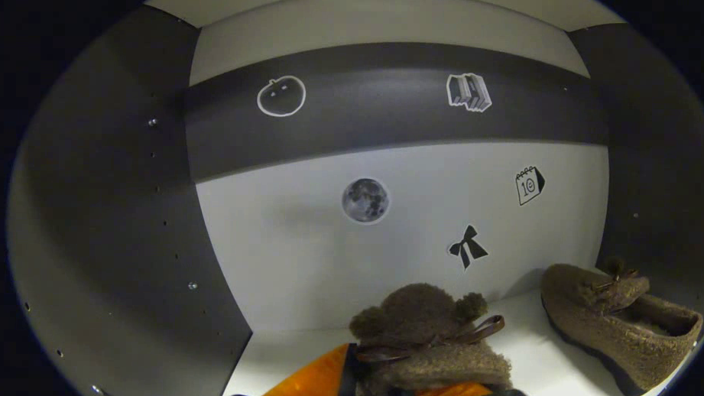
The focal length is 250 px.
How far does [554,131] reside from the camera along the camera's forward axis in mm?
179

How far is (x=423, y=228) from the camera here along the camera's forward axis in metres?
0.206

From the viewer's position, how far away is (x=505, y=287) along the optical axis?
21.7cm

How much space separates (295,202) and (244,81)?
0.140 metres

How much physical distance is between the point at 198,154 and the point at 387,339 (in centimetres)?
23.6

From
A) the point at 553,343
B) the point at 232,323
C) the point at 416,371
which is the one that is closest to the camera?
the point at 416,371

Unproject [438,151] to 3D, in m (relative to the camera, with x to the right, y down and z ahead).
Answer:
(0.071, -0.045, 0.192)

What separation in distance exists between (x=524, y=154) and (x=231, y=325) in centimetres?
36.1

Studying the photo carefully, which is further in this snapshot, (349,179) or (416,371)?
(349,179)

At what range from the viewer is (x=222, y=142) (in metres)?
0.199

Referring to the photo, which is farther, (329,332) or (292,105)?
(329,332)

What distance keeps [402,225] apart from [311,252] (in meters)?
0.087

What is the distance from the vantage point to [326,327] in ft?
0.775

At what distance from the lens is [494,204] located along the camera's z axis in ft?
0.652

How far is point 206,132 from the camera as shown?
0.198m

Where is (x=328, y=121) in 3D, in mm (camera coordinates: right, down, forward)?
(-20, -71, 192)

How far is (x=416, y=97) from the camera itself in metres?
0.184

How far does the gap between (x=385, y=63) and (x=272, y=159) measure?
0.441 ft

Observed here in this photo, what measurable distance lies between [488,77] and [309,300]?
1.000 ft

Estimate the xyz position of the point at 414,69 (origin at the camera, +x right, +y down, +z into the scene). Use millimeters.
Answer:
(50, -127, 179)

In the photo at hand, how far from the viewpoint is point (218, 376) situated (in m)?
0.145

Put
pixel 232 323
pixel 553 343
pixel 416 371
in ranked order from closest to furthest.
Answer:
1. pixel 416 371
2. pixel 553 343
3. pixel 232 323

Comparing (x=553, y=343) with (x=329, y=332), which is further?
(x=329, y=332)
